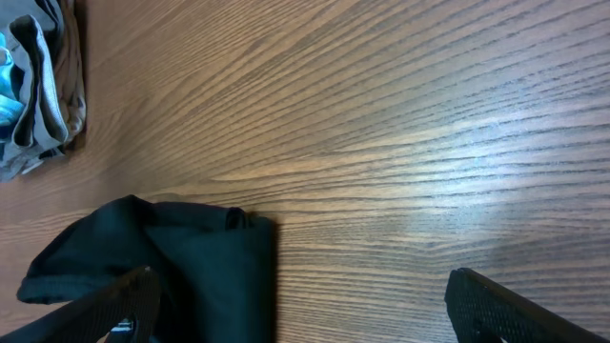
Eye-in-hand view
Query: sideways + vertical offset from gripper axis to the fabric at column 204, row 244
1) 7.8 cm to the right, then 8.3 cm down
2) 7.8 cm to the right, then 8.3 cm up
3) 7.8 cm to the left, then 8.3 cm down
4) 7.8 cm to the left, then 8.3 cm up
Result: 3
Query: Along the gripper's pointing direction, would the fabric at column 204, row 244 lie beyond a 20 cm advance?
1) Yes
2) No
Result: 2
